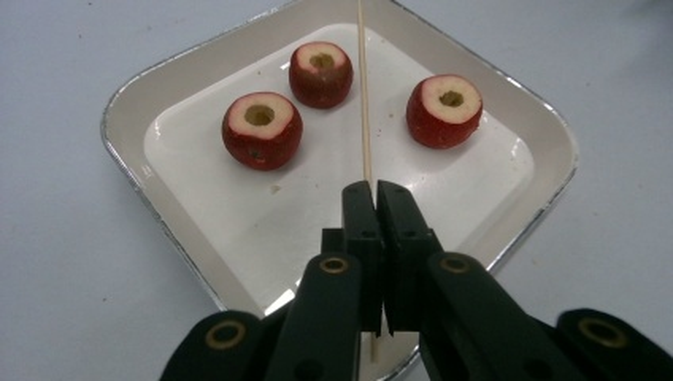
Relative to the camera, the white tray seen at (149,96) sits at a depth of 15 cm.
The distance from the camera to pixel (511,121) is 16 cm.
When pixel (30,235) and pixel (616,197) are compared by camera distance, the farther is pixel (616,197).
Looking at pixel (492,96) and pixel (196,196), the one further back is pixel (492,96).
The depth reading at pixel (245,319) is 6 cm.
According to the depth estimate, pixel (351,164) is 15 cm from the camera.
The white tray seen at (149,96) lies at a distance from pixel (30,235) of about 7 cm.
